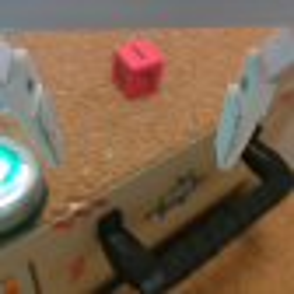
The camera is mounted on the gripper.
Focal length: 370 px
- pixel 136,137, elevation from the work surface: 0.0 cm
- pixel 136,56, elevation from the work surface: 3.5 cm
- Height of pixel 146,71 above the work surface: 2.8 cm
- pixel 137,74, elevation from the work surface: 2.8 cm
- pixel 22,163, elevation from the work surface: 3.5 cm
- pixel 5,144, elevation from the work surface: 3.4 cm
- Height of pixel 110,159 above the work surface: 0.0 cm
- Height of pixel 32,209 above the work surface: 1.5 cm
